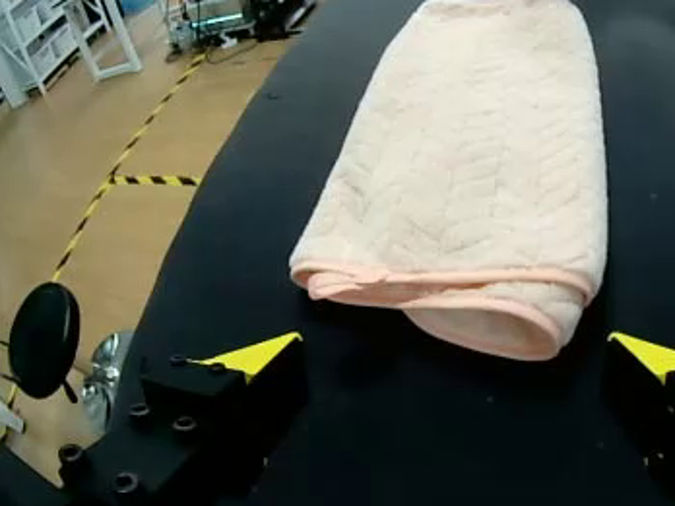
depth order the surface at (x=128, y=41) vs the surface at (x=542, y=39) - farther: The surface at (x=128, y=41)
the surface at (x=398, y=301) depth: 0.7 ft
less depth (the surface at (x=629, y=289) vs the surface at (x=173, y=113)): The surface at (x=629, y=289)
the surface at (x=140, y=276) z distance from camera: 4.3 ft
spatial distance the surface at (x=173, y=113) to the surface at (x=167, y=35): 3.9 ft
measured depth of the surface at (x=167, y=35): 8.3 ft
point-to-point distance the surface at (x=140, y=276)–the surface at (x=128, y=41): 5.7 ft
